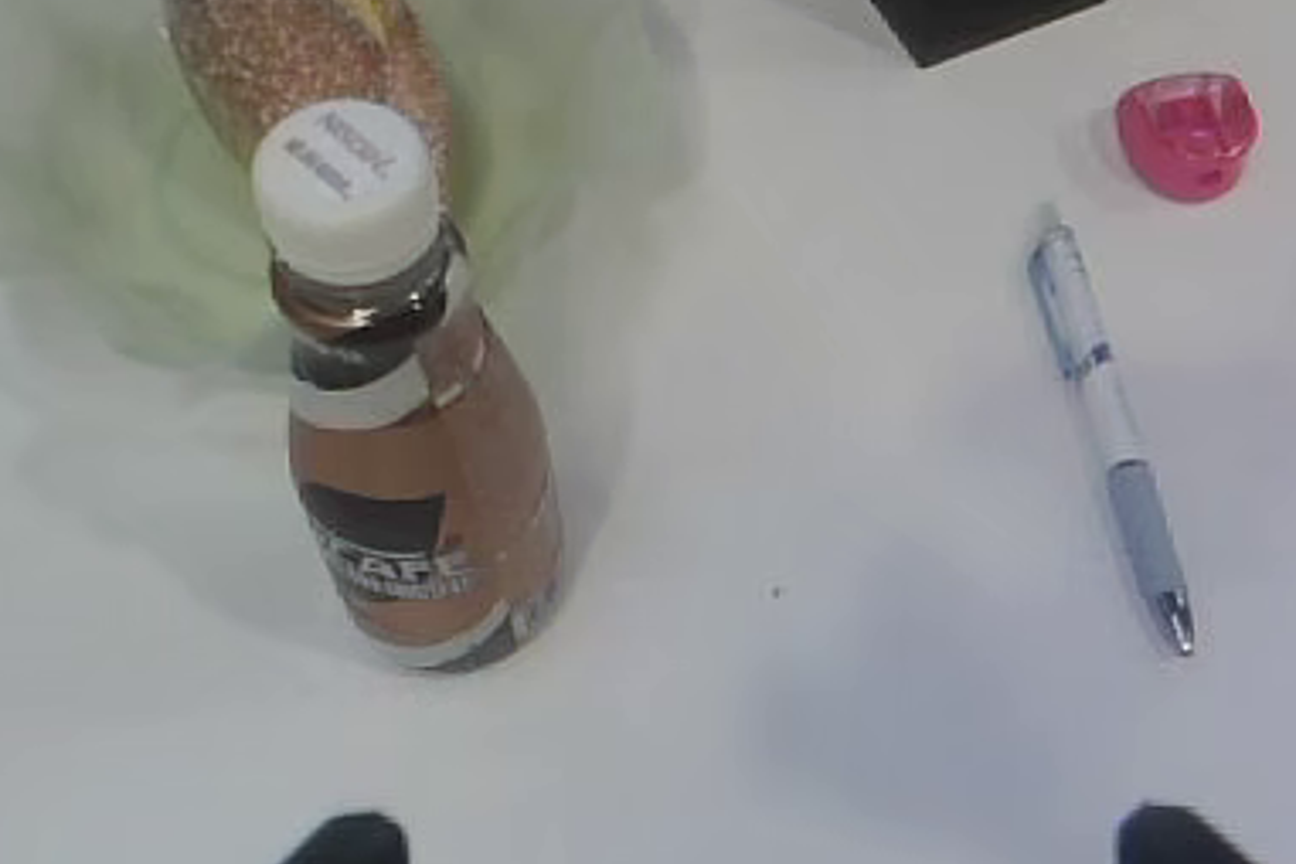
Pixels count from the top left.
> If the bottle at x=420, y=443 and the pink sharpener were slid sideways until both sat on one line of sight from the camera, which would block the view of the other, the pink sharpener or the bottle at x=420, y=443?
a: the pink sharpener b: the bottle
b
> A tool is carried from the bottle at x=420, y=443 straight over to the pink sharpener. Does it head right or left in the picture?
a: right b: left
a
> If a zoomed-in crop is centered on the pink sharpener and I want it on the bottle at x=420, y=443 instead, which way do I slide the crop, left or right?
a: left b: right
a
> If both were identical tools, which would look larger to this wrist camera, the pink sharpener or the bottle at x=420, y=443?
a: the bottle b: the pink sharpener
a
